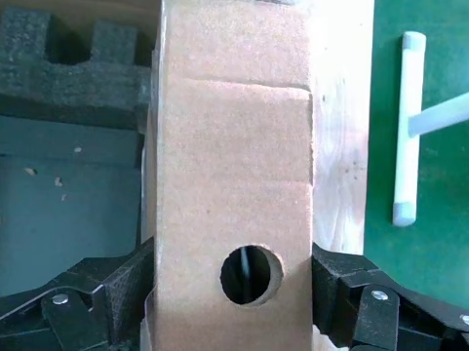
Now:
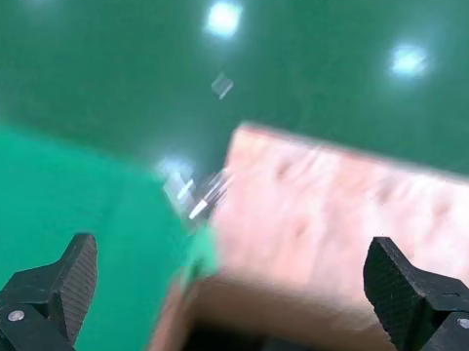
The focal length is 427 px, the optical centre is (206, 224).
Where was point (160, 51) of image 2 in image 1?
out of view
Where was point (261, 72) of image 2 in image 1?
out of view
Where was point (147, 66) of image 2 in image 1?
out of view
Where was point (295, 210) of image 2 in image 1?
out of view
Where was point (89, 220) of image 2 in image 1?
out of view
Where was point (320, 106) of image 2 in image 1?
out of view
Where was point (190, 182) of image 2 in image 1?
out of view
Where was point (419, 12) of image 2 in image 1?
out of view
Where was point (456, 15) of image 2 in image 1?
out of view
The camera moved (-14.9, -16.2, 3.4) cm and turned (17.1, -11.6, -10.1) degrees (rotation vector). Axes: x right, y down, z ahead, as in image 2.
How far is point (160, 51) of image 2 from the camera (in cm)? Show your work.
Match in image 1: out of view, so can't triangulate
Estimated depth ≈ 51.0 cm
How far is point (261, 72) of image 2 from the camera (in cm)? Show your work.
Match in image 1: out of view, so can't triangulate
Estimated depth ≈ 50.1 cm
